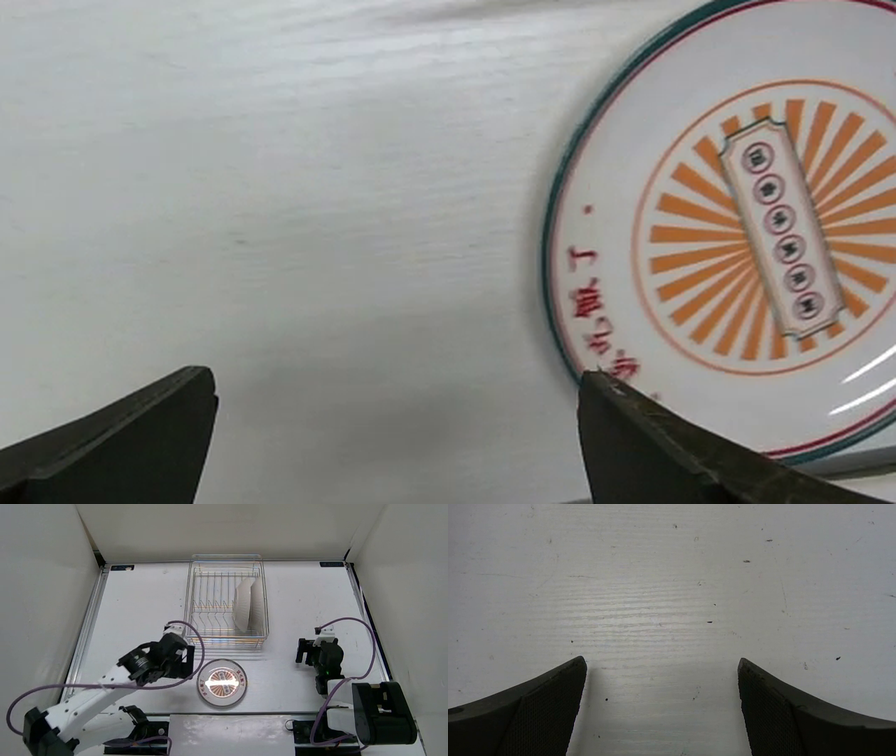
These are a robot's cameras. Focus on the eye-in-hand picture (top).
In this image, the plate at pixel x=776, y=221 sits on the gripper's right.
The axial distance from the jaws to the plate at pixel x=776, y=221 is 10 centimetres.
